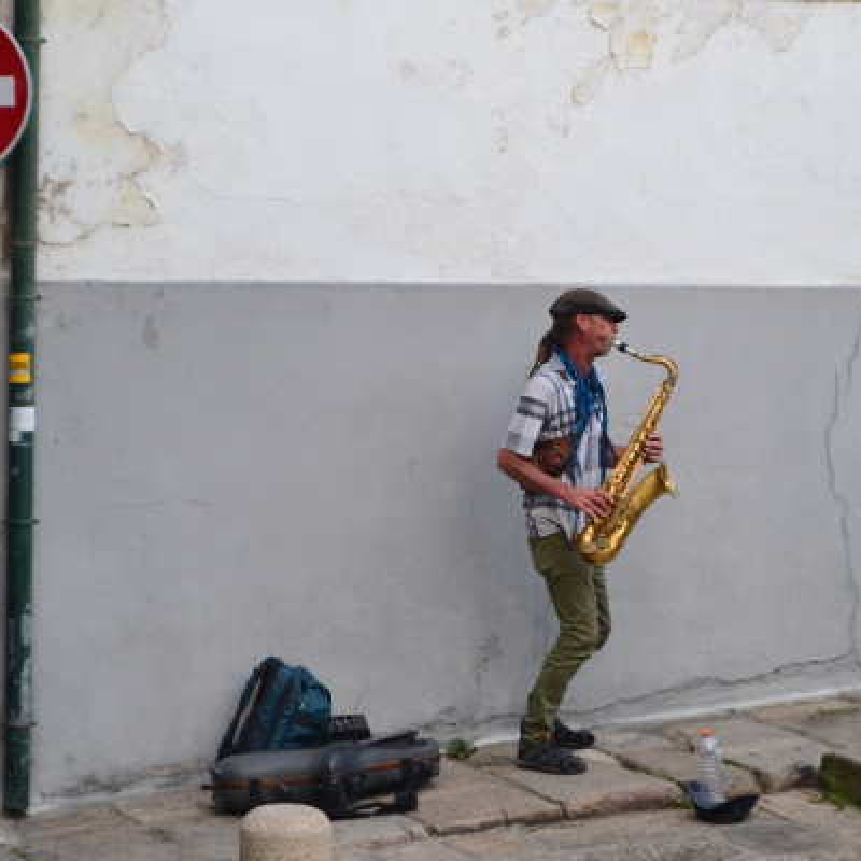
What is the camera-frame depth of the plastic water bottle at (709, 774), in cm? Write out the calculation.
Edge pixels: (705, 729), (713, 808)
Real size parallel to the image plane ≈ 31.0 cm
Size in the image = √((713 − 705)² + (808 − 729)²) = 79 px
Focal length ≈ 1620 px
Depth = focal length × real size ÷ size in the image = 1620 × 31.0 ÷ 79 = 635.7 cm
